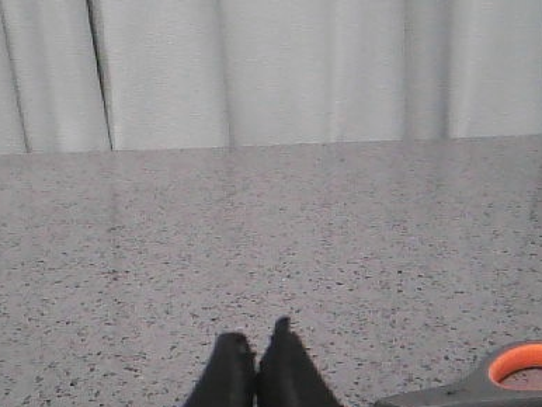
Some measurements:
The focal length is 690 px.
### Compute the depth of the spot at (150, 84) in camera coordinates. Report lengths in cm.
Roughly 58.0 centimetres

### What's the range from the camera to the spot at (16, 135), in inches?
Roughly 23.3 inches

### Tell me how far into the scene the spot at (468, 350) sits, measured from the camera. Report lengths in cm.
Roughly 30.7 centimetres

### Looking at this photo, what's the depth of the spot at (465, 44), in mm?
Roughly 589 millimetres

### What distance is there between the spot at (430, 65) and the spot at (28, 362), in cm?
Roughly 44.0 centimetres

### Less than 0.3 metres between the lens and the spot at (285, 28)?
No

